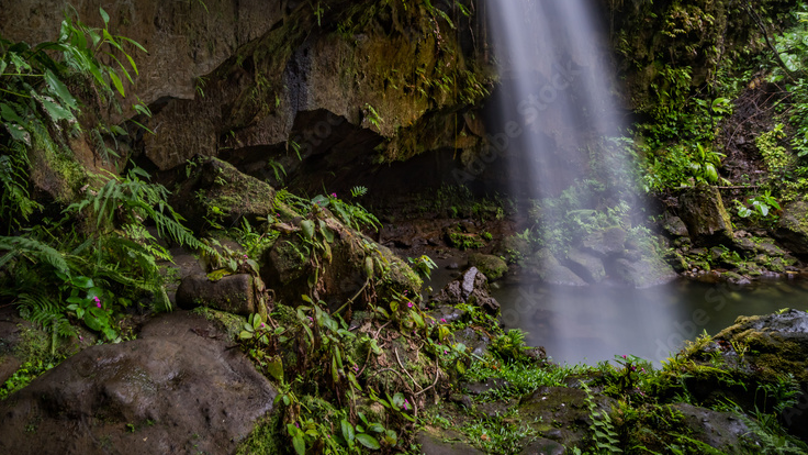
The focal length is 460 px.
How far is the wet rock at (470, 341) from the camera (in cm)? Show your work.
Edge pixels: (455, 331), (486, 350)
True span: about 33.6 cm
Apparent span = sqrt((486 - 455)^2 + (350 - 331)^2) = 36 px
Distance from the camera = focal length * true span / apparent span = 460 * 33.6 / 36 = 429.3 cm
